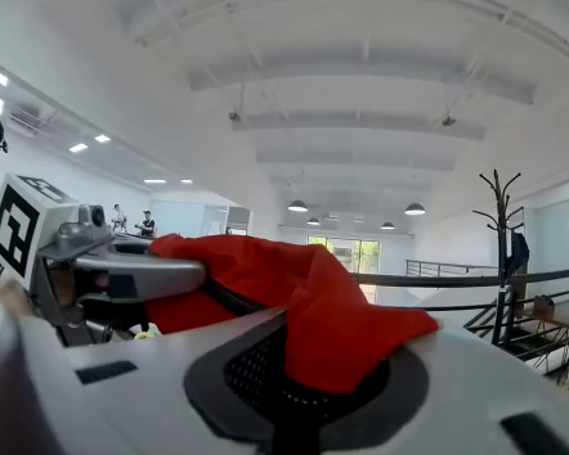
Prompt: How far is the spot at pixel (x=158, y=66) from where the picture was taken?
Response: 2.13 meters

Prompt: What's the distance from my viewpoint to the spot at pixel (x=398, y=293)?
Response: 7.04 meters

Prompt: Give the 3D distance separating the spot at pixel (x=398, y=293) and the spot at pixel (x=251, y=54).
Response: 8.83 meters

